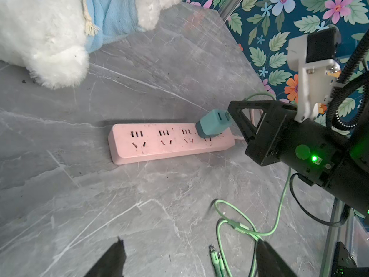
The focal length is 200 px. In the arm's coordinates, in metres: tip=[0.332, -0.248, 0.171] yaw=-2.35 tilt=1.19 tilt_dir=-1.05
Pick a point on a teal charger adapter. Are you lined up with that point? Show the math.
Teal charger adapter: at (212, 124)
Where the gripper would land if lowered straight down: (105, 275)
Error right in the picture ~ 0.094 m
Error up in the picture ~ 0.183 m
Picture right, in the arm's axes = (cos(yaw), sin(yaw)) = (cos(-2.35), sin(-2.35)) = (-0.703, -0.711)
Picture up, in the arm's axes = (-sin(yaw), cos(yaw)) = (0.711, -0.703)
Move = error right * picture right + error up * picture up = 0.094 * (-0.703, -0.711) + 0.183 * (0.711, -0.703) = (0.064, -0.195) m
New position = tip + move = (0.332, -0.248) + (0.064, -0.195) = (0.396, -0.443) m
Distance to move = sqrt(0.064**2 + (-0.195)**2) = 0.205 m
Lined up (within 0.02 m)? 0.205 >= 0.02, so no
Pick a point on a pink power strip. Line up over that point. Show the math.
Pink power strip: at (166, 142)
Where the gripper would land if lowered straight down: (105, 275)
Error right in the picture ~ 0.036 m
Error up in the picture ~ 0.150 m
Picture right, in the arm's axes = (cos(yaw), sin(yaw)) = (cos(-2.35), sin(-2.35)) = (-0.703, -0.711)
Picture up, in the arm's axes = (-sin(yaw), cos(yaw)) = (0.711, -0.703)
Move = error right * picture right + error up * picture up = 0.036 * (-0.703, -0.711) + 0.150 * (0.711, -0.703) = (0.081, -0.131) m
New position = tip + move = (0.332, -0.248) + (0.081, -0.131) = (0.413, -0.379) m
Distance to move = sqrt(0.081**2 + (-0.131)**2) = 0.154 m
Lined up to begin with (within 0.02 m)? 0.154 >= 0.02, so no
